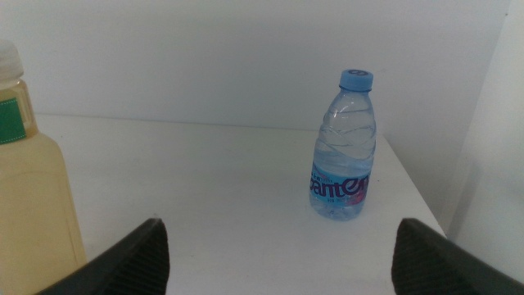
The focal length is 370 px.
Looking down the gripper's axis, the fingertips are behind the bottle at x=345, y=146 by 24.8 cm.
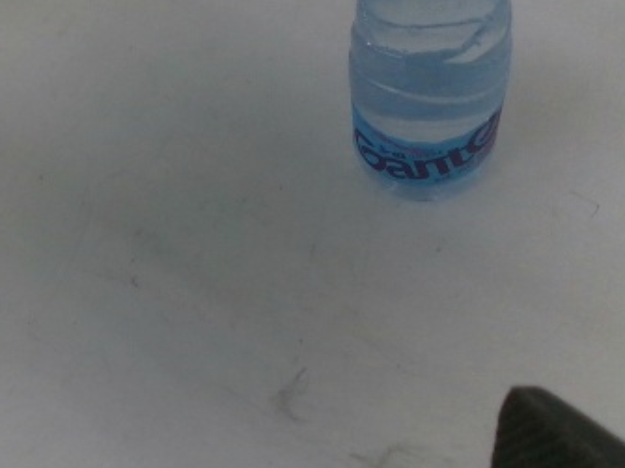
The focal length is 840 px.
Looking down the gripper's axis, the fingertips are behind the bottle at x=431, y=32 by 20.5 cm.
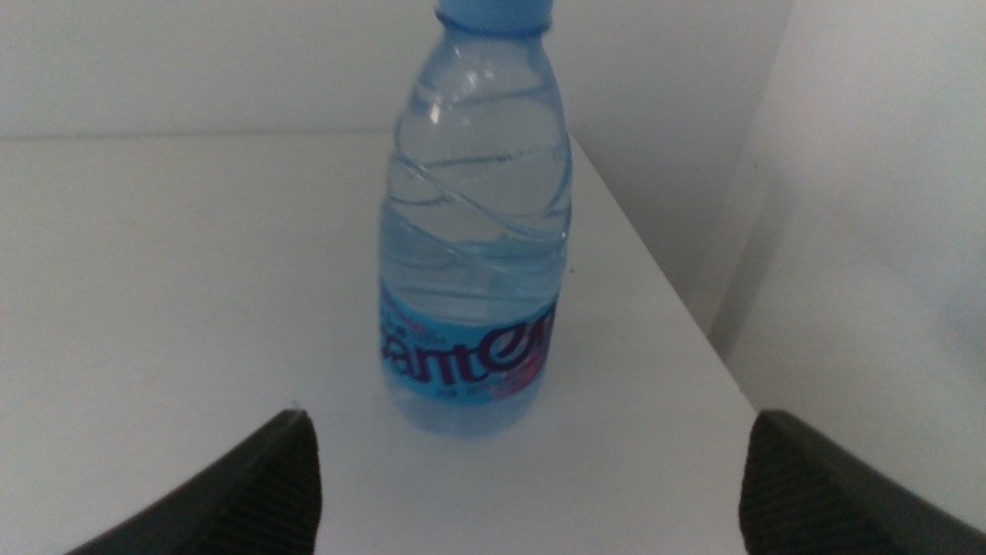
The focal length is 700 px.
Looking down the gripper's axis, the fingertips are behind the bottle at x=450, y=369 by 10.4 cm.
